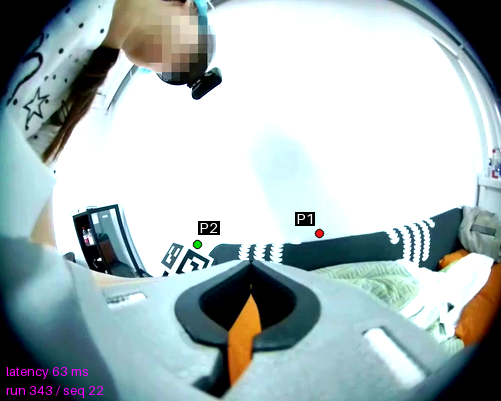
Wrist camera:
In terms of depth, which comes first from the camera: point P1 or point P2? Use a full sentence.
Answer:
Looking at point P1 and point P2, the camera sits closer to point P1.
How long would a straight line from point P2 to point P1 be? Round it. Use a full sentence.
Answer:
From point P2 to point P1 it is 61 centimeters.
